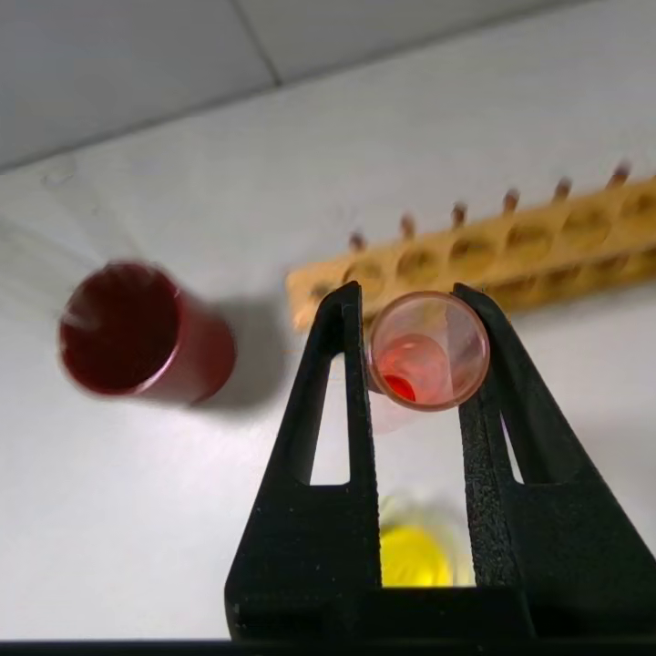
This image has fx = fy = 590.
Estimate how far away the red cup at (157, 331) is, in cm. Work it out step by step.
True span ≈ 10.5 cm
Opposite edges: (61, 323), (232, 338)
Apparent span = √((232 - 61)² + (338 - 323)²) = 172 px
Distance = focal length · true span / apparent span = 590 · 10.5 / 172 = 36.0 cm
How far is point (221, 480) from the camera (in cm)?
40.0
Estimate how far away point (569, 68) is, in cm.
42.8
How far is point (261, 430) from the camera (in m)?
0.41
